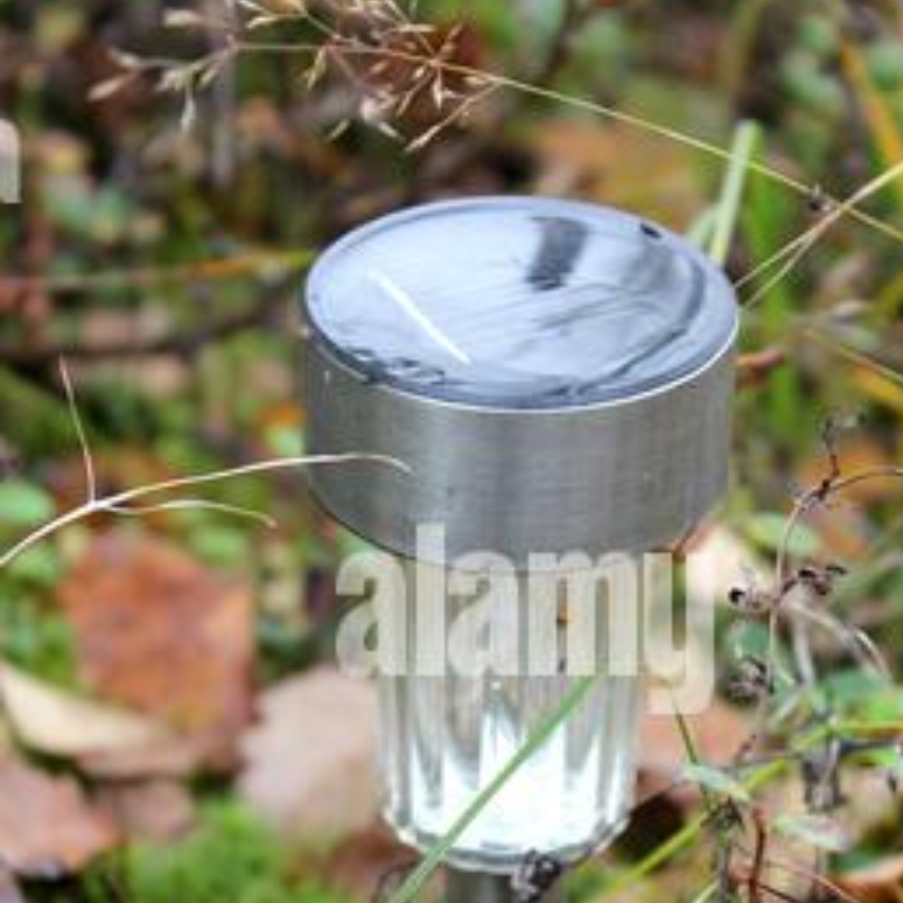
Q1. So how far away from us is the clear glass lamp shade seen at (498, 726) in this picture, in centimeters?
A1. 45.6 centimeters

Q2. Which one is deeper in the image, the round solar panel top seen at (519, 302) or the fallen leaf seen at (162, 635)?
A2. The fallen leaf

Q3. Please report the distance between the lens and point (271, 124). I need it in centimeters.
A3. 70.8 centimeters

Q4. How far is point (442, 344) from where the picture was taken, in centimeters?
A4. 42.5 centimeters

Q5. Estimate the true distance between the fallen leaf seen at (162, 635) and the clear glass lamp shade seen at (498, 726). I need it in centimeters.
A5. 18.3 centimeters

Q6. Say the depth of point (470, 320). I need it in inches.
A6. 17.0 inches

